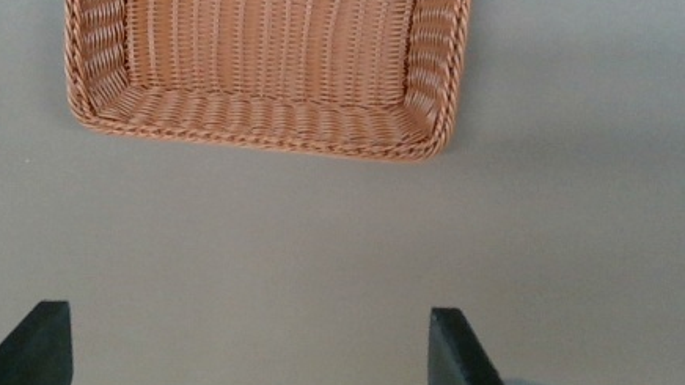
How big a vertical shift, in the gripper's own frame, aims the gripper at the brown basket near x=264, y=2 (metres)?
up by 0.128

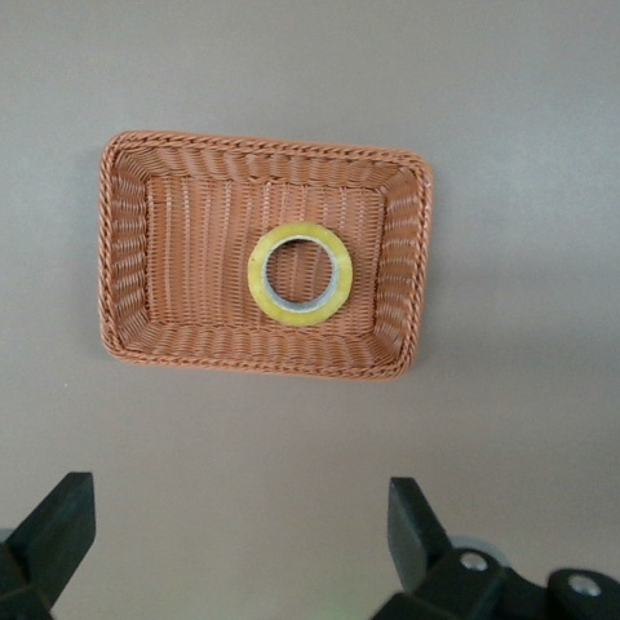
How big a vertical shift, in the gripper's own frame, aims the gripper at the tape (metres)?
up by 0.031

